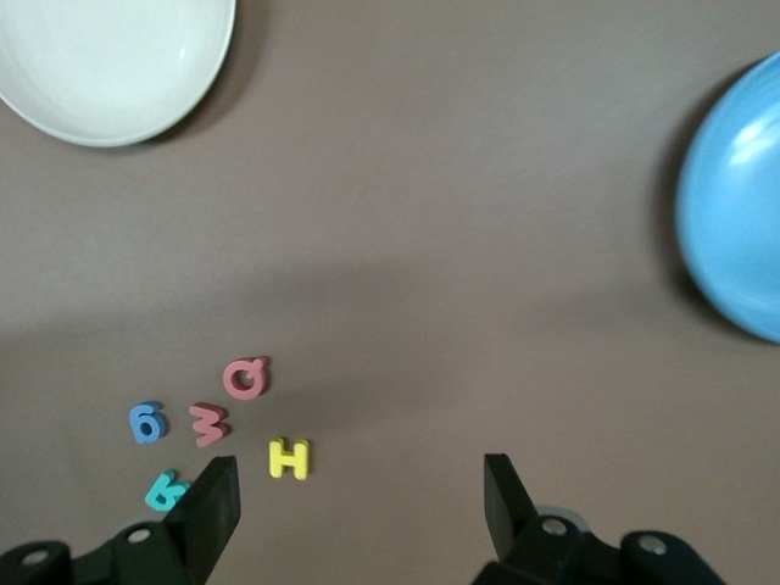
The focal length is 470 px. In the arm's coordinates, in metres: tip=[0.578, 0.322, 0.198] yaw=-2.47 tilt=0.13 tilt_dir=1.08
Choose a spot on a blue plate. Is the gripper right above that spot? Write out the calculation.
Blue plate: at (729, 179)
Spot straight below the gripper: (406, 330)
Error right in the picture ~ 0.215 m
Error up in the picture ~ 0.107 m
Picture right, in the arm's axes = (cos(yaw), sin(yaw)) = (cos(-2.47), sin(-2.47)) = (-0.783, -0.622)
Picture up, in the arm's axes = (-sin(yaw), cos(yaw)) = (0.622, -0.783)
Move = error right * picture right + error up * picture up = 0.215 * (-0.783, -0.622) + 0.107 * (0.622, -0.783) = (-0.102, -0.218) m
Target = tip + move = (0.578, 0.322) + (-0.102, -0.218) = (0.476, 0.104) m
Distance to move = sqrt((-0.102)**2 + (-0.218)**2) = 0.241 m
Lined up (within 0.02 m)? 0.241 >= 0.02, so no
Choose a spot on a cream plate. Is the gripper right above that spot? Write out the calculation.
Cream plate: at (99, 72)
Spot straight below the gripper: (406, 330)
Error right in the picture ~ -0.222 m
Error up in the picture ~ 0.192 m
Picture right, in the arm's axes = (cos(yaw), sin(yaw)) = (cos(-2.47), sin(-2.47)) = (-0.783, -0.622)
Picture up, in the arm's axes = (-sin(yaw), cos(yaw)) = (0.622, -0.783)
Move = error right * picture right + error up * picture up = -0.222 * (-0.783, -0.622) + 0.192 * (0.622, -0.783) = (0.293, -0.012) m
Target = tip + move = (0.578, 0.322) + (0.293, -0.012) = (0.871, 0.310) m
Distance to move = sqrt(0.293**2 + (-0.012)**2) = 0.293 m
Lined up (within 0.02 m)? 0.293 >= 0.02, so no
